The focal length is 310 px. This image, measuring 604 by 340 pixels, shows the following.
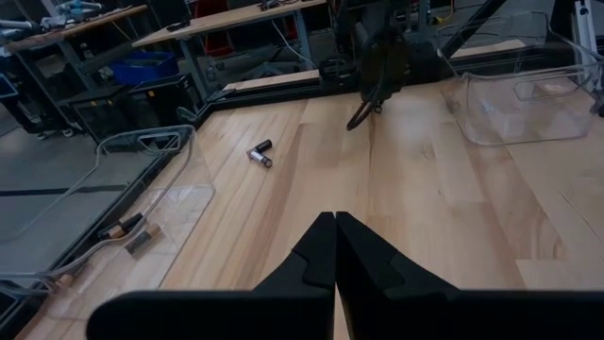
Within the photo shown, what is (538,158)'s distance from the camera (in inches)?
15.32

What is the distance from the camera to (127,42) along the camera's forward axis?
356.8cm

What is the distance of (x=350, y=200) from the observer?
0.403 m

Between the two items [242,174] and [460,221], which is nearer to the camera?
[460,221]

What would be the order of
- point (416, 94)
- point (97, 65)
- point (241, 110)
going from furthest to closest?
point (97, 65)
point (241, 110)
point (416, 94)

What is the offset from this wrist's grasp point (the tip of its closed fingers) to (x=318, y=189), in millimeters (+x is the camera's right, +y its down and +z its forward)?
(10, 5, 325)

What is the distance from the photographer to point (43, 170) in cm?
289.0

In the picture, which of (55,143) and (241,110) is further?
(55,143)

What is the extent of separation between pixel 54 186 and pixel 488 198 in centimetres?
322.2

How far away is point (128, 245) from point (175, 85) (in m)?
2.253

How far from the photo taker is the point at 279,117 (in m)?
0.656

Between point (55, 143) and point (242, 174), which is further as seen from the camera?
point (55, 143)

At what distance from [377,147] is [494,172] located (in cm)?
16.5

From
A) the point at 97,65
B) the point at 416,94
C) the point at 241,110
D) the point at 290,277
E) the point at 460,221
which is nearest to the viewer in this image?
the point at 290,277

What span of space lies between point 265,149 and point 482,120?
36.1cm

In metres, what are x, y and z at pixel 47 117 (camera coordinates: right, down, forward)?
(-2.955, -0.635, 3.482)

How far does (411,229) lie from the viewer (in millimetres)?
344

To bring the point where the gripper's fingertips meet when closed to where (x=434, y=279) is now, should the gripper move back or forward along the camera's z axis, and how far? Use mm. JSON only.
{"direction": "back", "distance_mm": 49}

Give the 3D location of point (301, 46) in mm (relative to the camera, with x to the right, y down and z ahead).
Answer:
(-24, -1217, 2947)

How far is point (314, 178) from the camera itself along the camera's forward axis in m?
0.460

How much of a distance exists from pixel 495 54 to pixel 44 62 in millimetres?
4365

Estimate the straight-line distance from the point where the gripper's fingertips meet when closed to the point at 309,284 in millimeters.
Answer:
52

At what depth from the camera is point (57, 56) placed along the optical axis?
3.348 metres

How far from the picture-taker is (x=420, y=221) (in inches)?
13.76

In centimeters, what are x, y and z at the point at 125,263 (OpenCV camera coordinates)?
(-23.4, 12.0, 39.8)

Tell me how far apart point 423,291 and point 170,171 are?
0.584 metres

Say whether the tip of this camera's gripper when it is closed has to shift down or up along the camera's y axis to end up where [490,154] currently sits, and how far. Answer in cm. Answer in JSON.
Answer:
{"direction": "up", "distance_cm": 4.4}
